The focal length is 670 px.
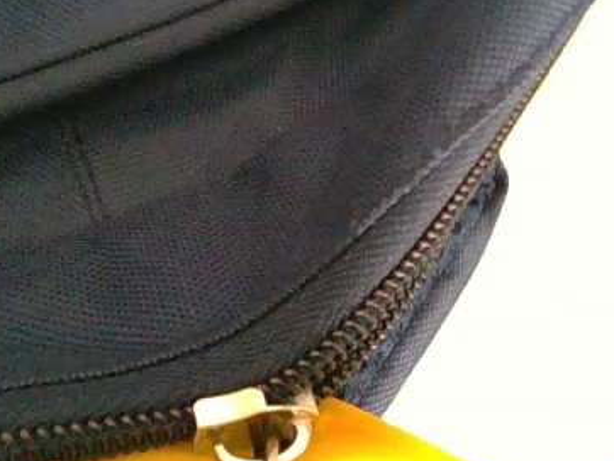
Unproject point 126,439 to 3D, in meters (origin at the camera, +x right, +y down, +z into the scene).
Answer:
(-0.020, 0.023, 0.075)

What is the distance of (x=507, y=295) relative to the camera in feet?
1.056

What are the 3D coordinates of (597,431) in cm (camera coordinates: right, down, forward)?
(16.1, 11.1, 38.5)

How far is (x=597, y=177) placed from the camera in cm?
33.2

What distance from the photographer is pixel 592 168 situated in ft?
1.078

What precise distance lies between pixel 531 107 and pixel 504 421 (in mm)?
155

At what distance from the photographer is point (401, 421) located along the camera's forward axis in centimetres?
30.6

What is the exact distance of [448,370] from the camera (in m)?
0.314

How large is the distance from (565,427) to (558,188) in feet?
0.443

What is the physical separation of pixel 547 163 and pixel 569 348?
0.338 ft

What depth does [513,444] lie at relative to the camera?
35.0 centimetres

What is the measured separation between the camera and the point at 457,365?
31.6cm

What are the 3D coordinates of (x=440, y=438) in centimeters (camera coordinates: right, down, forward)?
(6.2, 9.7, 32.2)

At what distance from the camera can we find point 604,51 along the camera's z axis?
0.315 m

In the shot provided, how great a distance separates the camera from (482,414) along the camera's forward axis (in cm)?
33.3
